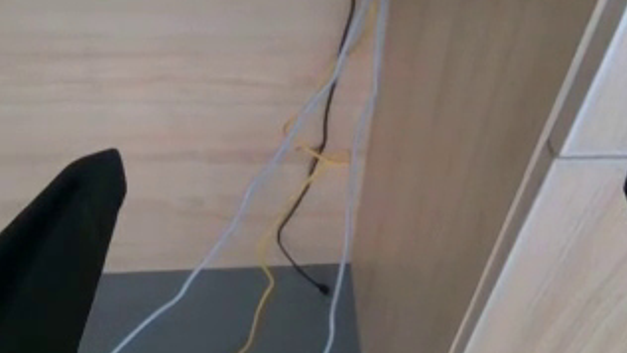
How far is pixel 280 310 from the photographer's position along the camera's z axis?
50.05 inches

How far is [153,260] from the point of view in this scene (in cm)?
130.8

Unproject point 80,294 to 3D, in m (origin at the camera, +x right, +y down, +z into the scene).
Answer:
(-0.038, 0.020, 0.111)

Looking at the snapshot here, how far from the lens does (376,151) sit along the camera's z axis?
1014 millimetres

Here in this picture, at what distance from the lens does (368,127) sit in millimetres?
1057

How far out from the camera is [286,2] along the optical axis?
91.1 cm

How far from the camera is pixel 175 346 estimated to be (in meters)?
1.228

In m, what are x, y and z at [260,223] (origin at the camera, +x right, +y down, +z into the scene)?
(-0.093, 0.090, 1.239)

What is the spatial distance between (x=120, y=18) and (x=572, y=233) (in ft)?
2.231

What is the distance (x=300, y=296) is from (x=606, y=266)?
2.728 feet

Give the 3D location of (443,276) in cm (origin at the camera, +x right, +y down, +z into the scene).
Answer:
(12.9, 10.0, 64.6)

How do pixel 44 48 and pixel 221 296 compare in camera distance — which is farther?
pixel 221 296

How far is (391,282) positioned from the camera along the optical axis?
0.910m

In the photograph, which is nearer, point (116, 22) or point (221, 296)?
point (116, 22)

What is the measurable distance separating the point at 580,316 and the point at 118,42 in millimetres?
701

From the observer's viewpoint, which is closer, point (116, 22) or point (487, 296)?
point (487, 296)

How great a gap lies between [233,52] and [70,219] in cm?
88.5

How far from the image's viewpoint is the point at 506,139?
475 mm

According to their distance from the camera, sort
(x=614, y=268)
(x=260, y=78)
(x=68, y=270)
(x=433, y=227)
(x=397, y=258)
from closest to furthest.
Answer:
(x=68, y=270), (x=614, y=268), (x=433, y=227), (x=397, y=258), (x=260, y=78)

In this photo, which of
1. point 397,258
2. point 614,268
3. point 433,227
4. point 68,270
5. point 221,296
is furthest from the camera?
point 221,296

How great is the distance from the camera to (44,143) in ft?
3.529

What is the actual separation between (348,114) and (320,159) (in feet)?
0.351

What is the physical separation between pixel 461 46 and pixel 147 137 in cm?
62.5
